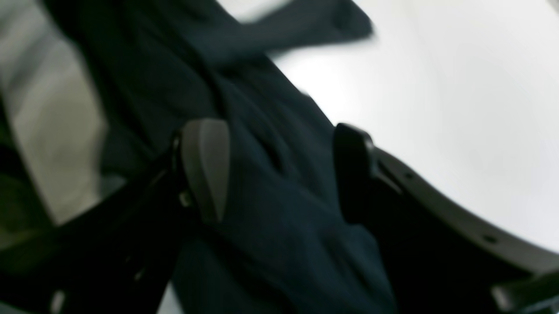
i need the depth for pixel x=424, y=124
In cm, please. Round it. roughly 22 cm
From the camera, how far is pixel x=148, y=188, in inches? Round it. roughly 3 in
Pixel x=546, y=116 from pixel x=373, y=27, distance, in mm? roughly 199 mm
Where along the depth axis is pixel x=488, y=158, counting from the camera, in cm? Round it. roughly 22 cm
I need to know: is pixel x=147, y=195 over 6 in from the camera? no
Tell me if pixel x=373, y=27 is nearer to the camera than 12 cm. no
